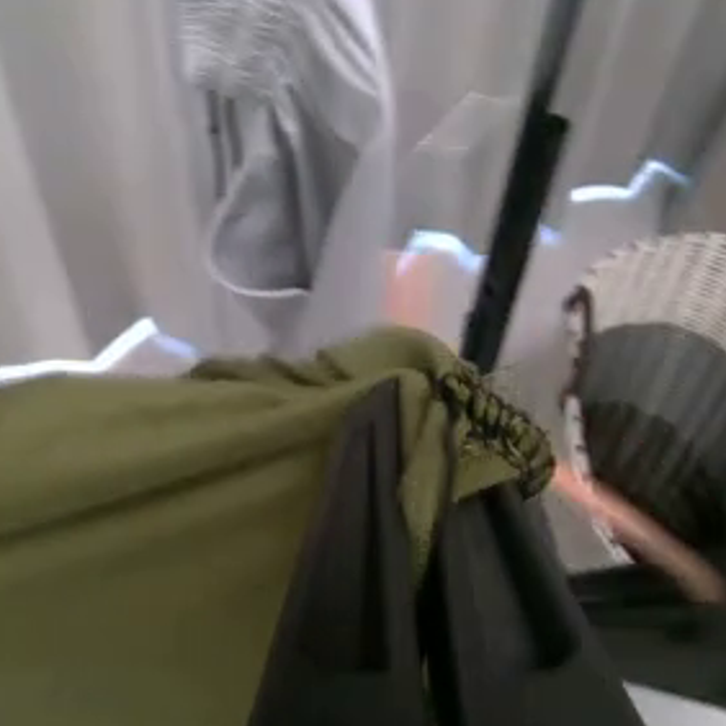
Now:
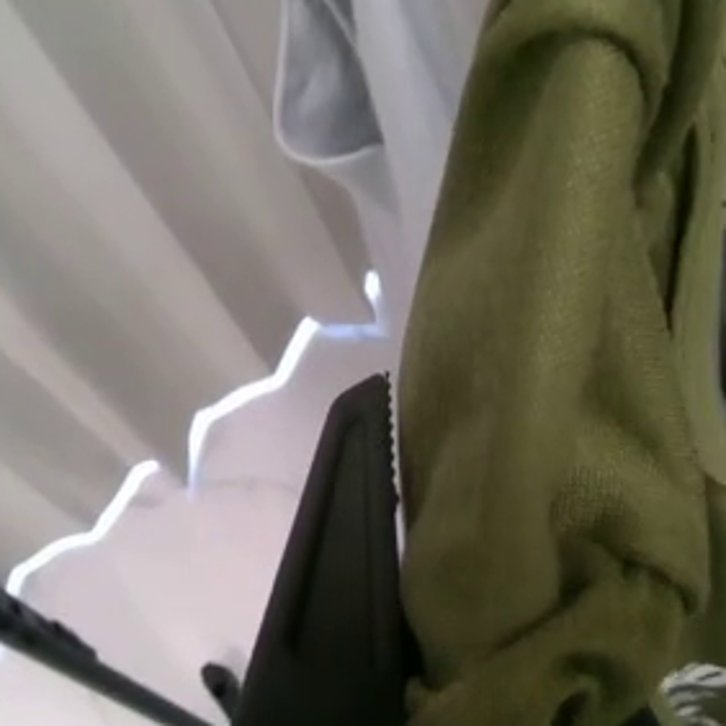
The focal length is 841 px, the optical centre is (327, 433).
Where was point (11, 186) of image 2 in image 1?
out of view
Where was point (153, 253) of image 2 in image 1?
[12, 209]
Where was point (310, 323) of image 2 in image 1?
[147, 328]
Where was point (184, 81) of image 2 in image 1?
[107, 64]
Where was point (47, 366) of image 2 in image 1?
out of view
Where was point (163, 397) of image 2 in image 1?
out of view
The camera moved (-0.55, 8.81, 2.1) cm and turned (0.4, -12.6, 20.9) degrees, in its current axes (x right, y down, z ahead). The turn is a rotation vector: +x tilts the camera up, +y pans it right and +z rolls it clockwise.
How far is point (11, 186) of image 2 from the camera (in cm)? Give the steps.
In image 1: out of view, so can't triangulate
Depth ~ 107.5 cm
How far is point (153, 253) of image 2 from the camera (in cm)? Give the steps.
In image 1: (12, 209)
Lens distortion: small
With the camera's turn undone = (12, 209) rotated by (-0.4, 12.6, -20.9) degrees = (153, 316)
Parallax in y = 316 - 253 = 63 px
Pixels from centre = 316 - 433 = -117 px
Depth = (focal length * move down - pixels from centre * move ahead) / parallax = (841 * 8.81 - (-117) * 2.1) / 63 = (7409.21 - (-245.7)) / 63 = 7654.91 / 63 = 121.5 cm
